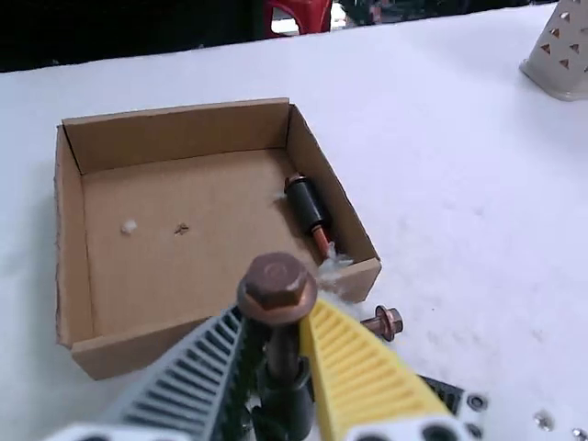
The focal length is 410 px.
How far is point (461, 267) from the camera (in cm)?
29.2
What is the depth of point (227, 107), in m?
0.304
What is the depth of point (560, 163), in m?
0.362
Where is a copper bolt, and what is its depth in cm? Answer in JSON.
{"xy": [384, 325], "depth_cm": 24.7}
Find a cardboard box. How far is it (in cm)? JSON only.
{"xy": [205, 167], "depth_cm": 32.2}
